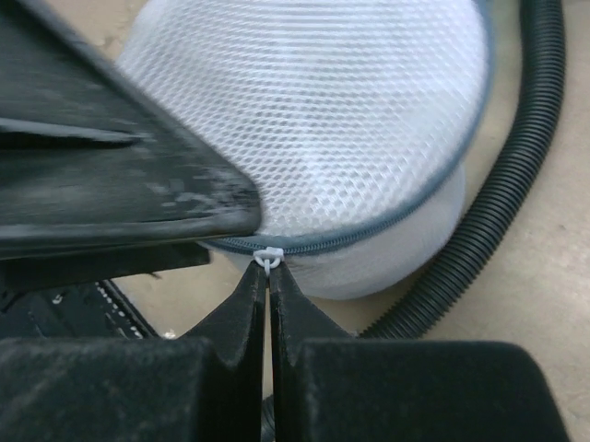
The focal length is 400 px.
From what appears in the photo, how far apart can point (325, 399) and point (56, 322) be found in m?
0.355

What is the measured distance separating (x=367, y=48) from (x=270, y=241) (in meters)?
0.086

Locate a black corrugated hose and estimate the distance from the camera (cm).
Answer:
(511, 176), 24.9 cm

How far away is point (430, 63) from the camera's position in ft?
0.521

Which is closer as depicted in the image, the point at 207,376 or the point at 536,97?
the point at 207,376

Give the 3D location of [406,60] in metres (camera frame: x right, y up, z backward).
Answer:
(0.043, 0.063, -0.159)

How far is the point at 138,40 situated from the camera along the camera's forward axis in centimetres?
16.8

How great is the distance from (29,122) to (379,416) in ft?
0.270

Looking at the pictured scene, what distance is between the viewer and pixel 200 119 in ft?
0.507

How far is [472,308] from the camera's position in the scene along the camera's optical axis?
243 mm

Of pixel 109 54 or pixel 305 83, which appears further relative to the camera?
pixel 109 54

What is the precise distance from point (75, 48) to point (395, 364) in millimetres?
88

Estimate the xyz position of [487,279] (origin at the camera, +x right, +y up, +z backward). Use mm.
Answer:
(116, -36, -247)

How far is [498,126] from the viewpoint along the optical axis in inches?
10.91

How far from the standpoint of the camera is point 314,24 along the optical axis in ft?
0.522

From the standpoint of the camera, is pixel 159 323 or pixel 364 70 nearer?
pixel 364 70

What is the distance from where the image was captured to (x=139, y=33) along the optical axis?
16.9cm

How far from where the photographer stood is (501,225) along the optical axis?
241 millimetres
